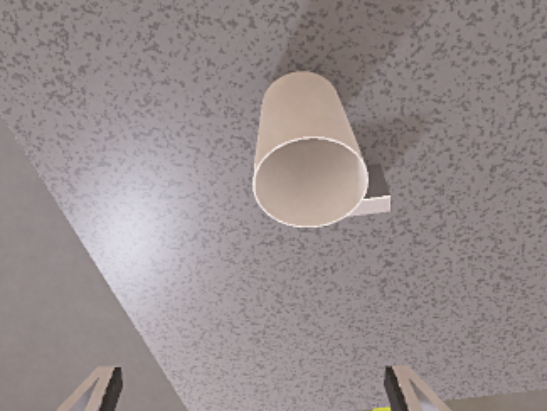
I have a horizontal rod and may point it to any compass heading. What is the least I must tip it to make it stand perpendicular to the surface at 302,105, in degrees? 3°
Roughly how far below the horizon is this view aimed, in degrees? 50°
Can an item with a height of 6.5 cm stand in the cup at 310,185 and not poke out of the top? yep
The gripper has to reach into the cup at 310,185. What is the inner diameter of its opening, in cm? 7.0 cm
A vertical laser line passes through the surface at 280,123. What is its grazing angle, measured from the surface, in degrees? 3°
